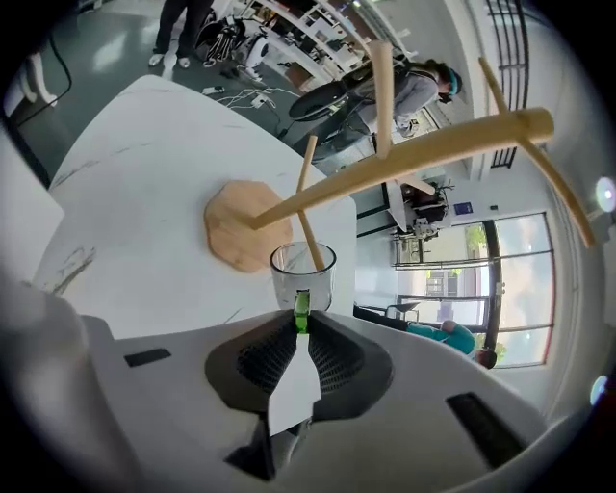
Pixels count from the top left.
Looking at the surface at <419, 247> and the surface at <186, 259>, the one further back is the surface at <419, 247>.
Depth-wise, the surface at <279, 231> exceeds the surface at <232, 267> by 58 mm.
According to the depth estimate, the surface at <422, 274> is 3107 mm from the camera.
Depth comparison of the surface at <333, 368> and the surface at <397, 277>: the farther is the surface at <397, 277>.
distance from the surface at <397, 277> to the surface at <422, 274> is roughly 666 mm
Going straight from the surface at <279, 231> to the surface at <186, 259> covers 165 mm.
